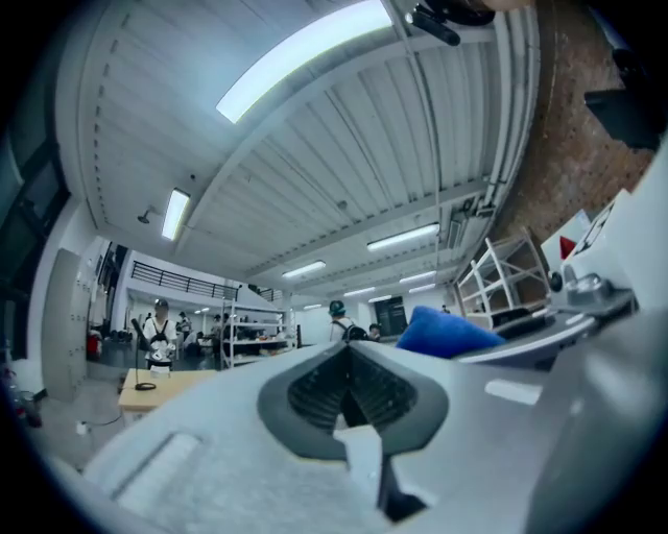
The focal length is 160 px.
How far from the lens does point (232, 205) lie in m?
1.794

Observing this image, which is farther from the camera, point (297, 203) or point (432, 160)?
point (297, 203)

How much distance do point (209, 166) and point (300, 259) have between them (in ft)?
7.241

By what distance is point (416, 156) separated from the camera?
1.425 metres

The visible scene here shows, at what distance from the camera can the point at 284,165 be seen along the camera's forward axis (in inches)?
56.02

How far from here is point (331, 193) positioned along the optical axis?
1882 millimetres

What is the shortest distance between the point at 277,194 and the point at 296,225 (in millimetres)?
692

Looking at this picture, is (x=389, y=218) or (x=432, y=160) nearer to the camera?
(x=432, y=160)

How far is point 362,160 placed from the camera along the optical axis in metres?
1.469

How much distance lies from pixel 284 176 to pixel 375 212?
1.383 meters

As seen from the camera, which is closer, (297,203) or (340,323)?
(340,323)

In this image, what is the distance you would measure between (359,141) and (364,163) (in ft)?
0.878

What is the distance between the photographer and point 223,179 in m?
1.230

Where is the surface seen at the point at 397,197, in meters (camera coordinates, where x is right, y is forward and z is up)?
(0.810, 2.020, 0.948)

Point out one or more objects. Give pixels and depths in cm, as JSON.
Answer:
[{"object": "cloth", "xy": [446, 333], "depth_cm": 10.6}]

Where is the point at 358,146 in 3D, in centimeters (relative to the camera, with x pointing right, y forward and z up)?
(18.9, 131.9, 117.1)

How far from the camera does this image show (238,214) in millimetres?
1961

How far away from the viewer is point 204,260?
9.723ft
